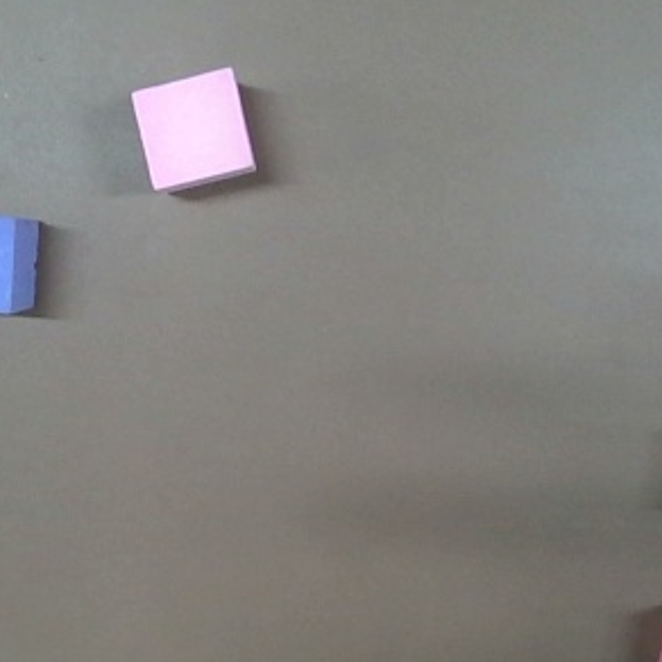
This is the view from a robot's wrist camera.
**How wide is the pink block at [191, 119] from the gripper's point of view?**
Close to 62 millimeters.

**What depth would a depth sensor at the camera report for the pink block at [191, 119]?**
That's 529 millimeters.

